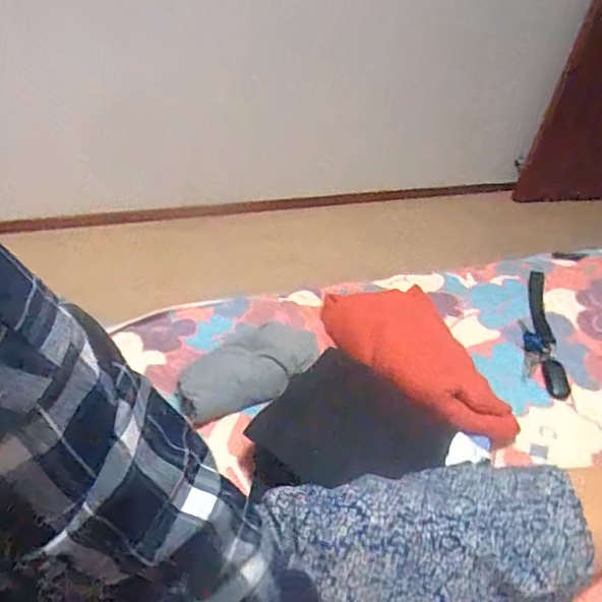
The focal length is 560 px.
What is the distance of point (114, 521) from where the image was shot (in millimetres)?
269

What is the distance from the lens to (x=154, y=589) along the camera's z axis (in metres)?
0.319

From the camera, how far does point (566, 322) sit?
844 mm

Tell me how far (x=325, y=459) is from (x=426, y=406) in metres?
0.123

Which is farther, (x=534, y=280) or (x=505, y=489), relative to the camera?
(x=534, y=280)

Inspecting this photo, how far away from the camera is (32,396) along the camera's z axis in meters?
0.224

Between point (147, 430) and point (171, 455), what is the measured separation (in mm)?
19

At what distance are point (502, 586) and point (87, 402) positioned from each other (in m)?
0.400

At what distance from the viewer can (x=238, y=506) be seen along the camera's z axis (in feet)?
1.114

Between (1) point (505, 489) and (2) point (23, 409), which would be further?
(1) point (505, 489)

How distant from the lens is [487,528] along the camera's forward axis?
489 mm

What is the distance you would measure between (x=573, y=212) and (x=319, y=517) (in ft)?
7.561

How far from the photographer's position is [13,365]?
216 millimetres

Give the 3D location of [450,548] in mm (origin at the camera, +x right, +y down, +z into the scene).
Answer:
(121, 200, 457)

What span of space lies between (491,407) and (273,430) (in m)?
0.258

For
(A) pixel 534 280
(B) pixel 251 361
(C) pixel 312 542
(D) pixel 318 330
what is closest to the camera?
(C) pixel 312 542

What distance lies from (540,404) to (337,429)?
29.8 centimetres

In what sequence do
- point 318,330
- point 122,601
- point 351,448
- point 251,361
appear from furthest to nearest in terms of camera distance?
point 318,330 → point 251,361 → point 351,448 → point 122,601

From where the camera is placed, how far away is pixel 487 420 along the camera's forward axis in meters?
0.650

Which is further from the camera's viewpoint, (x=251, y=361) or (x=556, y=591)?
(x=251, y=361)

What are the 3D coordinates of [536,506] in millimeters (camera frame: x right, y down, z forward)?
(216, 189, 518)

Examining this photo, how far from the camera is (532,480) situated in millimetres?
536

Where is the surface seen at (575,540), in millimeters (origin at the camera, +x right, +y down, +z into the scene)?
(247, 216, 510)
